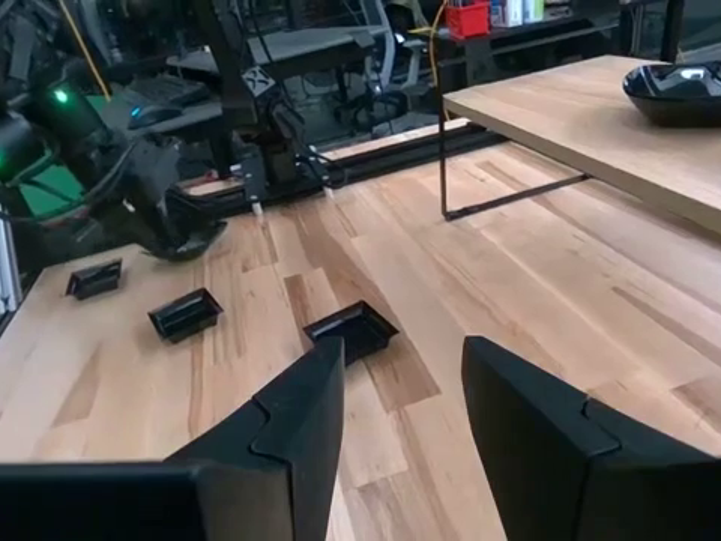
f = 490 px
The direct distance between the surface at (681,245) and the surface at (278,74) works out to 96.9 centimetres.
The camera sees the surface at (171,299) at a depth of 53.7 centimetres.
Of the two, the surface at (416,274) and the surface at (703,352), the one nearest the camera is the surface at (703,352).
A straight line from the surface at (473,266) to the surface at (703,352) would be 20.5 centimetres long.
The estimated distance from the surface at (415,388) to the surface at (416,274) is 15.7 centimetres.
The distance between the camera and the surface at (473,266) comes out to 48.4 centimetres.
